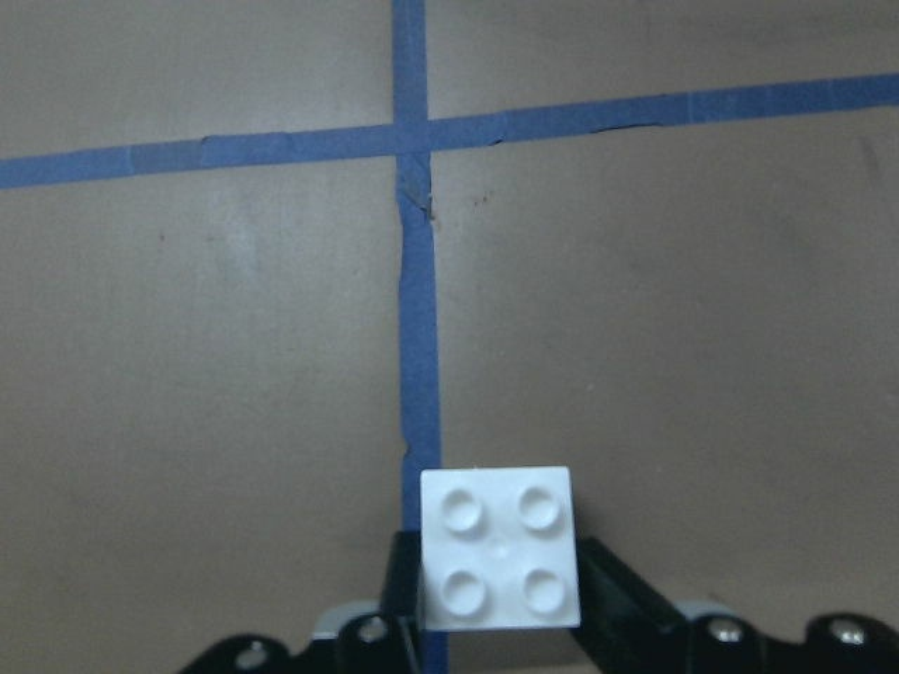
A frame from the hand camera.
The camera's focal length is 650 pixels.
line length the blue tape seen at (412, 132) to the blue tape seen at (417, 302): 5.1 centimeters
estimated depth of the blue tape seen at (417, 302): 17.2 centimeters
